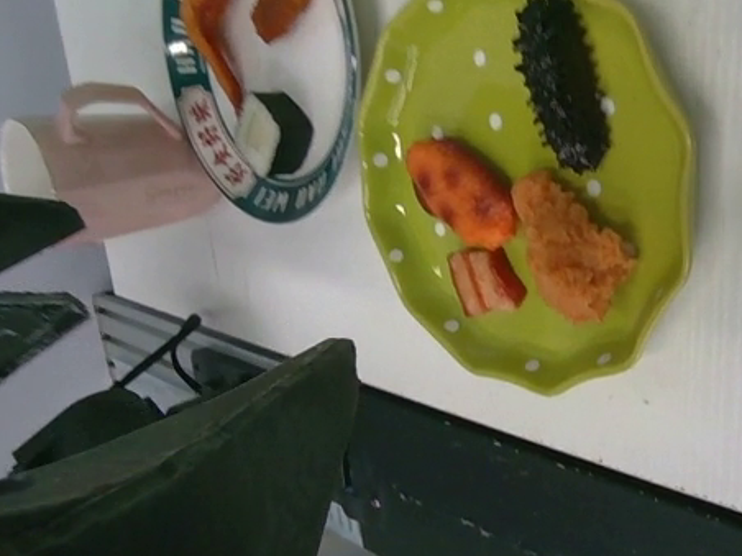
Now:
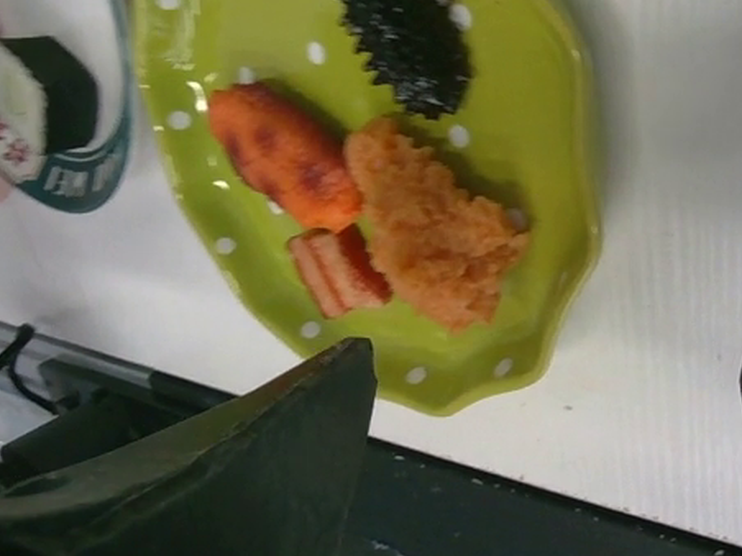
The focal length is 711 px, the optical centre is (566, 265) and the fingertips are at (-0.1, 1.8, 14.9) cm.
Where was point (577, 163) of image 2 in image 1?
[680, 212]
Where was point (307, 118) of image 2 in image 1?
[482, 166]
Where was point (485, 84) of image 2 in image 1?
[617, 153]
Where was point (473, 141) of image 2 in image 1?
[603, 192]
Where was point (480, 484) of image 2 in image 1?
[562, 468]
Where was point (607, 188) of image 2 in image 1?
[697, 233]
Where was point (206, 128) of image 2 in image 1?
[401, 167]
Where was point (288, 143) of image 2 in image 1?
[468, 181]
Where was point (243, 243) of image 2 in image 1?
[409, 255]
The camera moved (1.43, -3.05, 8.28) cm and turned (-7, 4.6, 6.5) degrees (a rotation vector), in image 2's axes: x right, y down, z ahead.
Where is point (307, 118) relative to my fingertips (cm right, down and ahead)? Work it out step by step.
Same point in image 1: (482, 166)
Lens distortion: small
With the camera's turn undone = (482, 166) rotated by (7, -4.6, -6.5) degrees = (405, 88)
Shift in x = 405 - 307 = 98 px
Pixels from centre = 405 - 566 = -161 px
Depth = (focal length · move right - pixels from centre · move ahead) / shift = (711 · 1.43 - (-161) · 8.28) / 98 = (1016.73 - (-1333.08)) / 98 = 2349.81 / 98 = 24.0 cm
Right of the camera = (x - centre x) · depth / focal length = (307 - 566) · 24.0 / 711 = -8.7 cm
Down from the camera = (y - centre y) · depth / focal length = (118 - 265) · 24.0 / 711 = -5.0 cm
From the fingertips = (right, down, depth) - fingertips = (-8.7, -5.0, 24.0) - (-0.1, 1.8, 14.9) = (-8.6, -6.8, 9.1) cm
Is that point where the fingertips would close? no
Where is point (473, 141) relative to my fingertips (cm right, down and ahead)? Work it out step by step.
Same point in image 1: (603, 192)
Lens distortion: small
With the camera's turn undone = (603, 192) rotated by (7, -4.6, -6.5) degrees = (532, 102)
Shift in x = 532 - 473 = 59 px
Pixels from centre = 532 - 566 = -34 px
Depth = (focal length · move right - pixels from centre · move ahead) / shift = (711 · 1.43 - (-34) · 8.28) / 59 = (1016.73 - (-281.52)) / 59 = 1298.25 / 59 = 22.0 cm
Right of the camera = (x - centre x) · depth / focal length = (473 - 566) · 22.0 / 711 = -2.9 cm
Down from the camera = (y - centre y) · depth / focal length = (141 - 265) · 22.0 / 711 = -3.8 cm
From the fingertips = (right, down, depth) - fingertips = (-2.9, -3.8, 22.0) - (-0.1, 1.8, 14.9) = (-2.8, -5.6, 7.1) cm
Is that point where the fingertips would close? no
